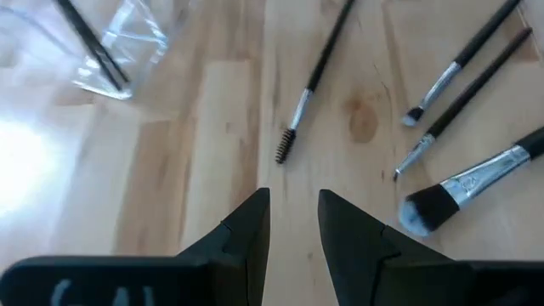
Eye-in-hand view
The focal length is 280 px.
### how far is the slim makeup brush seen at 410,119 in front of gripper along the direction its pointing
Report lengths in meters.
0.068

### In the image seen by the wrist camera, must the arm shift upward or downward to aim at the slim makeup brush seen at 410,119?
up

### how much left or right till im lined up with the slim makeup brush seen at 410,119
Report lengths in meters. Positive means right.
0.073

